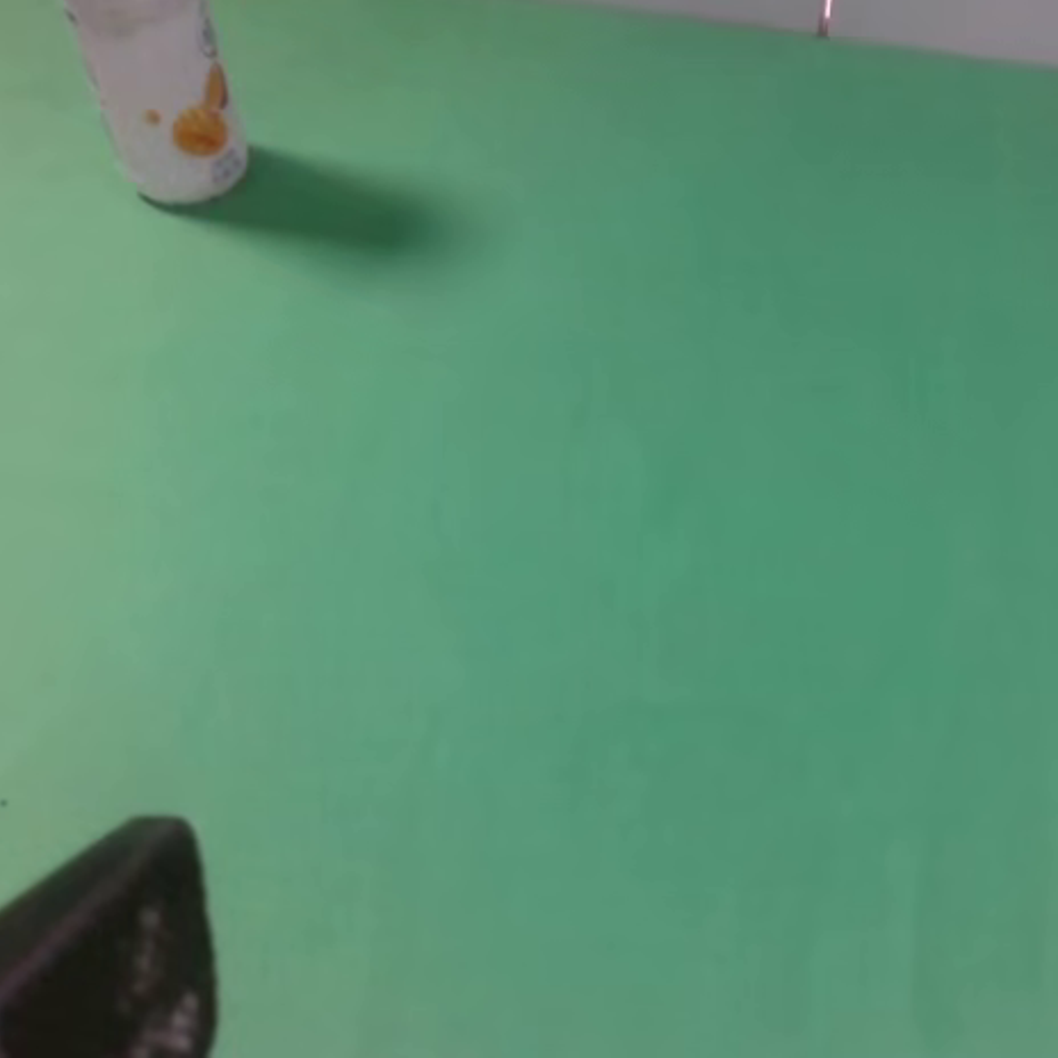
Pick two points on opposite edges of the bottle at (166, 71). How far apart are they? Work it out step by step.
Physical span: about 4.6 cm
Endpoints: (96, 92), (219, 57)
Apparent span = sqrt((219 - 96)^2 + (92 - 57)^2) = 128 px
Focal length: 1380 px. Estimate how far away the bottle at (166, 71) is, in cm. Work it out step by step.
Depth = focal length * physical span / apparent span = 1380 * 4.6 / 128 = 49.6 cm
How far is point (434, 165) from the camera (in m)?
0.587
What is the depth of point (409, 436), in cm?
49.0
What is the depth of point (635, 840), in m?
0.393
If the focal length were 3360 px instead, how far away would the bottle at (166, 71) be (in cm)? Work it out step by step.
Depth = focal length * physical span / apparent span = 3360 * 4.6 / 128 = 120.7 cm
